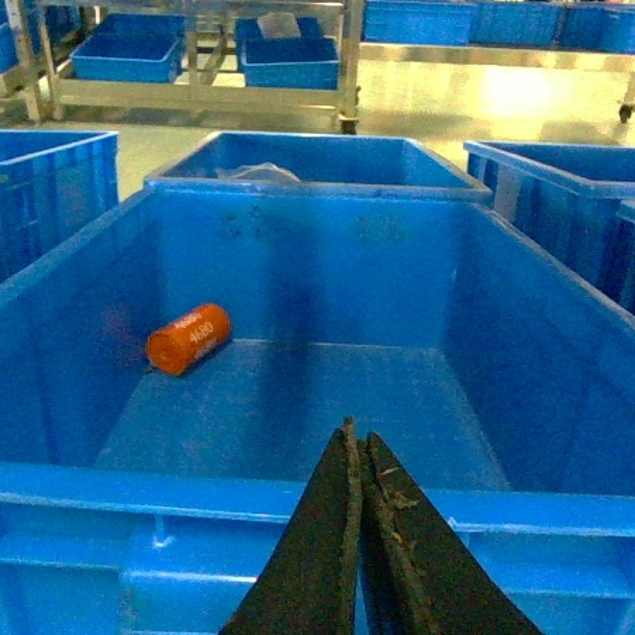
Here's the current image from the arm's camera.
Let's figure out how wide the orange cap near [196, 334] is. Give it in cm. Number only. 4.3
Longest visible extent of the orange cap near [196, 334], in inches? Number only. 3.5
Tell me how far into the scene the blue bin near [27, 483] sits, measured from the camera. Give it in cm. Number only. 15.6
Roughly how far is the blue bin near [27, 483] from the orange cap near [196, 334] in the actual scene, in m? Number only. 0.377
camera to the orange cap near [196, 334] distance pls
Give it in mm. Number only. 532
